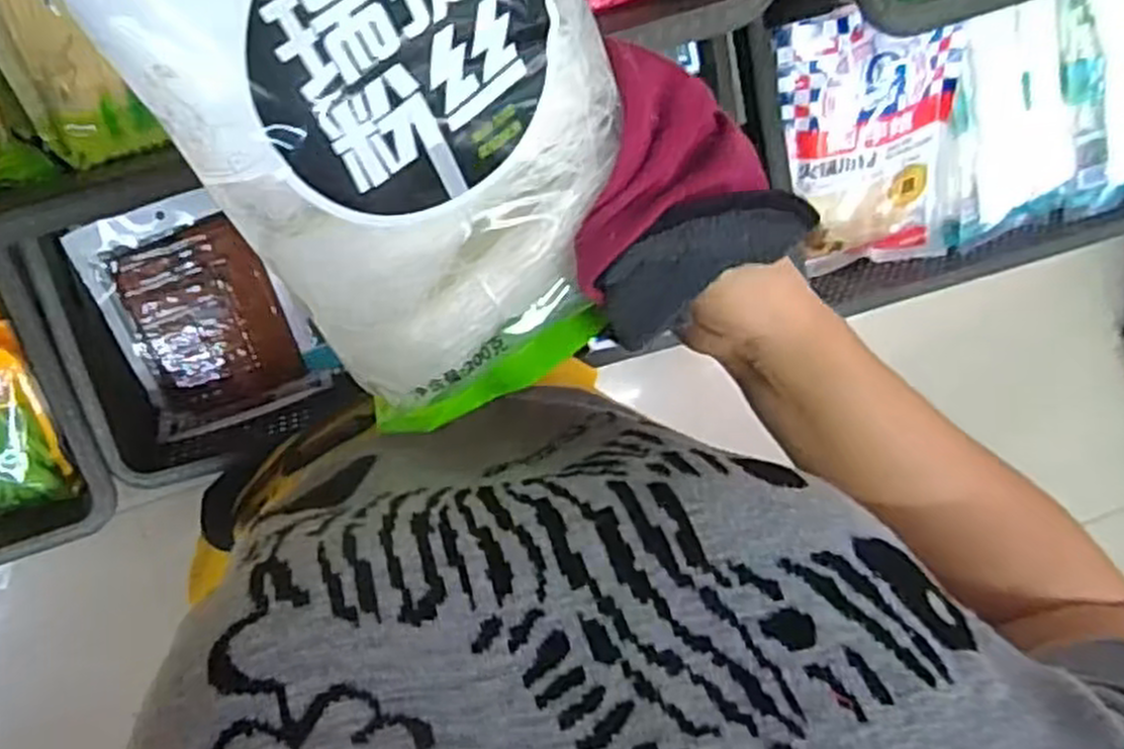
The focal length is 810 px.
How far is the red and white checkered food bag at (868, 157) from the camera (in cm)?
72.9
